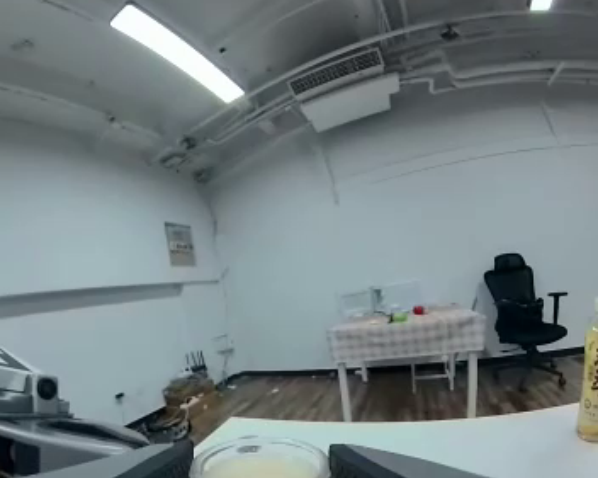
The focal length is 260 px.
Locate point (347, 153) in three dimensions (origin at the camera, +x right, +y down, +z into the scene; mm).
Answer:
(569, -1004, 3135)

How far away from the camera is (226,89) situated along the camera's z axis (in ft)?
7.022

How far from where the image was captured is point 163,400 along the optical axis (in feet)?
6.957

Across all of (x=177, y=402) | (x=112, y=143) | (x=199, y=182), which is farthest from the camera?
(x=199, y=182)

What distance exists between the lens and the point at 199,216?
11.370 feet

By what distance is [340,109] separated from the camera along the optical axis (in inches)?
107.86

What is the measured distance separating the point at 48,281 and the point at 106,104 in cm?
172.4

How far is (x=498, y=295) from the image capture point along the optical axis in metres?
2.158

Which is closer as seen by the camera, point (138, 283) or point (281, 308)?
point (138, 283)

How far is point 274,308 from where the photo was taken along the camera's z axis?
3193mm

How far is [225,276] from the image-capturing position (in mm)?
3522

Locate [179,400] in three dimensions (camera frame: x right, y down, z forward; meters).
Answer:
(-1.229, 1.616, 2.087)

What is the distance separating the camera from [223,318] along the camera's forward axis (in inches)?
131.32

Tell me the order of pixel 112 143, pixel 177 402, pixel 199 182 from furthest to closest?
pixel 199 182 > pixel 112 143 > pixel 177 402

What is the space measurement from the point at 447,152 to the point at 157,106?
3.064m

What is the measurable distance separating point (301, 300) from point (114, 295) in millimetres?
2102

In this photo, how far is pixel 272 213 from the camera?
338.1 cm

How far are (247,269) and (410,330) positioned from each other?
234.4cm

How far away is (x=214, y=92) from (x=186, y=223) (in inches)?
65.87

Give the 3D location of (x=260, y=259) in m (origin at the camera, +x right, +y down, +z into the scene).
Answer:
(-0.495, 0.256, 3.355)

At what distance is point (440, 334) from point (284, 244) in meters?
2.161

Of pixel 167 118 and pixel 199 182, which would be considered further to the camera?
pixel 199 182

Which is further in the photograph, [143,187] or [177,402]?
[143,187]
